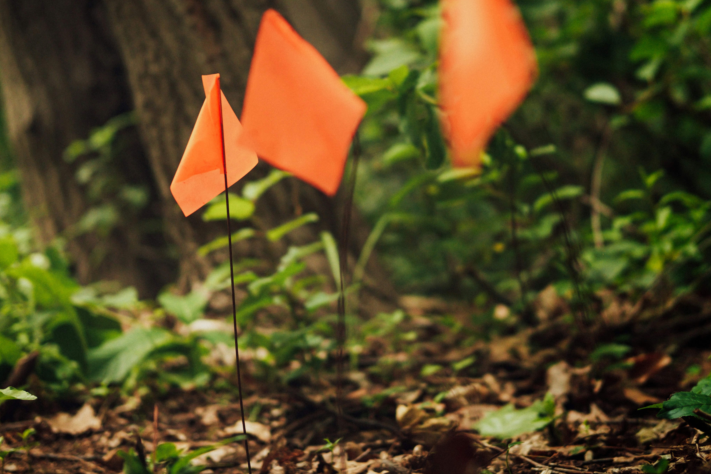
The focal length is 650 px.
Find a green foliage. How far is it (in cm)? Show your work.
Location: (516, 420)
Endpoints: (476, 430), (553, 410)
Size in the image = sqrt((553 - 476)**2 + (430 - 410)**2) = 80 px
Physical size ~ 7.4 cm
Depth = focal length * physical size / size in the image = 650 * 7.4 / 80 = 60.1 cm
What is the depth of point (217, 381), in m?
0.85
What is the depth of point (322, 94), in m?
0.51
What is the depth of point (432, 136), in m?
0.71
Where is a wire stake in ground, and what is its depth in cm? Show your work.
Location: (343, 282)
Endpoints: (339, 432), (353, 133)
Size in the image = sqrt((353 - 339)**2 + (432 - 133)**2) = 299 px
Physical size ~ 26.8 cm
Depth = focal length * physical size / size in the image = 650 * 26.8 / 299 = 58.3 cm
